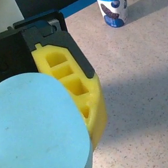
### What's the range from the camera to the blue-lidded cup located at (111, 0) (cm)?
around 55.4 centimetres

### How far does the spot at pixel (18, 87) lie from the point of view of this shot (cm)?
around 11.2 centimetres

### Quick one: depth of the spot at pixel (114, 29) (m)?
around 0.624 metres

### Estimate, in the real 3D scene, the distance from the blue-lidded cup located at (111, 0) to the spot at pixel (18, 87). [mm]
around 493 millimetres

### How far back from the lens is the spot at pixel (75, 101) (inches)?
around 4.8 inches

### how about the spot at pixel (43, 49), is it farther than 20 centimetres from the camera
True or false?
false

